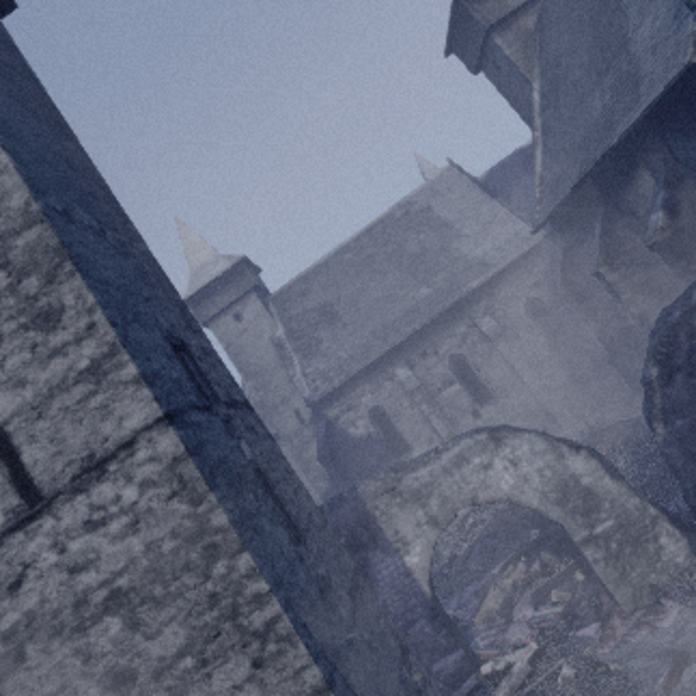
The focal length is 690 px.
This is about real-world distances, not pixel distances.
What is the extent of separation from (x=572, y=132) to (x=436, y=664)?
14.0 m

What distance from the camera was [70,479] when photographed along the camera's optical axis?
5931 millimetres

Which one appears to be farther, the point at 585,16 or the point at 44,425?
the point at 585,16

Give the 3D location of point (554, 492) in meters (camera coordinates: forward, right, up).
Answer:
(13.95, 3.73, -2.51)

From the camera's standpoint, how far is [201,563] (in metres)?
5.84

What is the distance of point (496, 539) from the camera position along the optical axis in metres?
22.2

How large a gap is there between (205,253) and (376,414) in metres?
13.0

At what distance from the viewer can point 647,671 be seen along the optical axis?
12088mm

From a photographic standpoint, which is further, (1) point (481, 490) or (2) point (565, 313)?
(2) point (565, 313)

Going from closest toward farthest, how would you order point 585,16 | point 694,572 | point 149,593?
point 149,593
point 694,572
point 585,16

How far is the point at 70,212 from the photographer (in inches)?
271

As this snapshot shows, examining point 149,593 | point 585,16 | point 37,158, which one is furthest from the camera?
point 585,16

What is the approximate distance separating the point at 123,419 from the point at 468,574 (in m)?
16.8

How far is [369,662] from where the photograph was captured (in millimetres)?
7140

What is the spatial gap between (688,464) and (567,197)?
935cm

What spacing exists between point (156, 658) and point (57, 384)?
236 cm

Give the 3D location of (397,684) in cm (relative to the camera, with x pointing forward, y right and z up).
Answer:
(759, 43, -325)

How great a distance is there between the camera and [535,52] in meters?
24.2

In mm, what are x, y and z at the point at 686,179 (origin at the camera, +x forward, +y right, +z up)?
(15024, 7014, 3664)

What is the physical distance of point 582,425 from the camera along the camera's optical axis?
92.2 feet

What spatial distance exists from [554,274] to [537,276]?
752 millimetres

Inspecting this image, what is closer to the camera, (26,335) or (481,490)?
(26,335)

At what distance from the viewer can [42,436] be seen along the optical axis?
5958 millimetres
